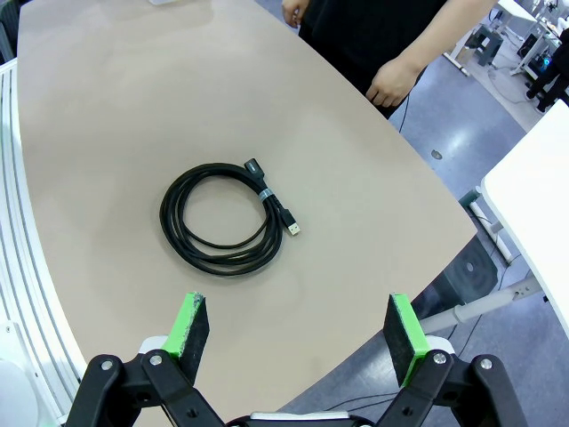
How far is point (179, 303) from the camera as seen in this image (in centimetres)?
34.7

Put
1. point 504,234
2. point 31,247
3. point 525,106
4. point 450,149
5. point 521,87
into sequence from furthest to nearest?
1. point 521,87
2. point 525,106
3. point 450,149
4. point 504,234
5. point 31,247

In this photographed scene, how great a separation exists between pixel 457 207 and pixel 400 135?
0.543 feet

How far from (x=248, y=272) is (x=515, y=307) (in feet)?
5.894

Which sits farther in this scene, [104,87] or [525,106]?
[525,106]

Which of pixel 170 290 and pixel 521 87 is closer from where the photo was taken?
pixel 170 290

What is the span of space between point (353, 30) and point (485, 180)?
467 millimetres

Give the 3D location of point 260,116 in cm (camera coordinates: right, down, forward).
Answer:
(-4.1, -16.9, 49.9)

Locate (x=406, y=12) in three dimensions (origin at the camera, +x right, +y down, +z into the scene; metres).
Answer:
(0.269, -0.462, 0.574)

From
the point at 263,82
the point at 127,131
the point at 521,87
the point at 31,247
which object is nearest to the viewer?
the point at 31,247

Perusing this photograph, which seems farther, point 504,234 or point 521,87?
point 521,87

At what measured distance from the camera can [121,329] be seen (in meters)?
0.318

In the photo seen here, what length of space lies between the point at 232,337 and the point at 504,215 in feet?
1.809

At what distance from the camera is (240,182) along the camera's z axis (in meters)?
0.436

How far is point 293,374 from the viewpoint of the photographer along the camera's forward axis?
0.339m

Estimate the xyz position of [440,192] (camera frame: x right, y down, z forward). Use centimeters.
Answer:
(26.7, -4.9, 51.0)

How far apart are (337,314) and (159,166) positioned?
12.14 inches

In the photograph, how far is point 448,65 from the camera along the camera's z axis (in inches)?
100.53

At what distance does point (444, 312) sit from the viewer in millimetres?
945

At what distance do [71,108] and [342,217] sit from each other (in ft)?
1.566

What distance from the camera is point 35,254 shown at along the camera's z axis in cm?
32.4

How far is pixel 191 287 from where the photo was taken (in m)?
0.359

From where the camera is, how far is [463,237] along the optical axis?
1.579 ft
